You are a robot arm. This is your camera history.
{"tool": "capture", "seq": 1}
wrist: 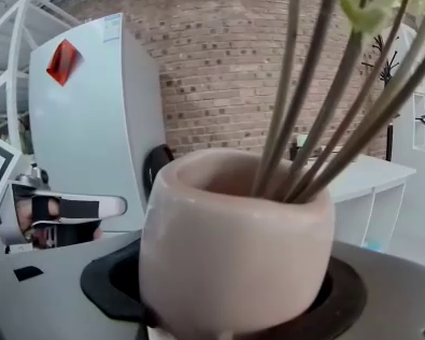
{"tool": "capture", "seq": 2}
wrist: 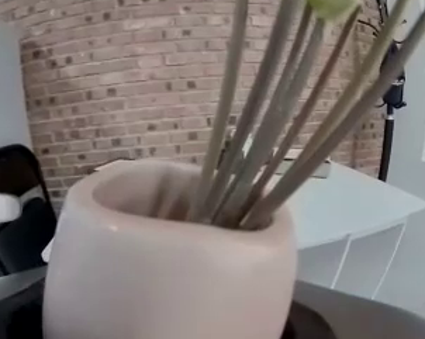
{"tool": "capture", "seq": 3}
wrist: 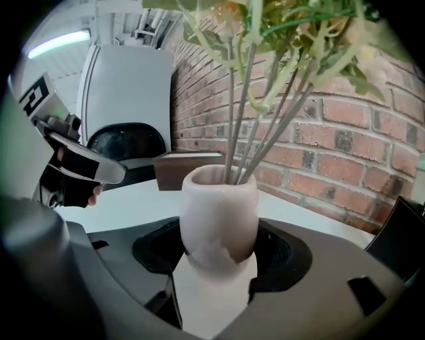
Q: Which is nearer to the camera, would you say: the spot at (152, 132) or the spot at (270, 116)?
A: Closer: the spot at (270, 116)
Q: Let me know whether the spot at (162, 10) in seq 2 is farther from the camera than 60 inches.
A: no
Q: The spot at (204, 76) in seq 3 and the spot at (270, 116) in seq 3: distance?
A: 14.7 inches or so.
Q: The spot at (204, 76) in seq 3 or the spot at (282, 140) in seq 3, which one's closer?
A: The spot at (282, 140) in seq 3, by the look of it.
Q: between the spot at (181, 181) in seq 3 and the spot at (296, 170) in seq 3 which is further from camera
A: The spot at (181, 181) in seq 3, it's more distant.
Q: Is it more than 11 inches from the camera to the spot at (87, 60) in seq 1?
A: yes
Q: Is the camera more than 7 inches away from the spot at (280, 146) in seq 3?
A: yes
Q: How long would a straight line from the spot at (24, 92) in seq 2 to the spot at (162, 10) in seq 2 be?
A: Approximately 29.7 inches.
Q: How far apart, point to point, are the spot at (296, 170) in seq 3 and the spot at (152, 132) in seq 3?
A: 25.5 inches or so.
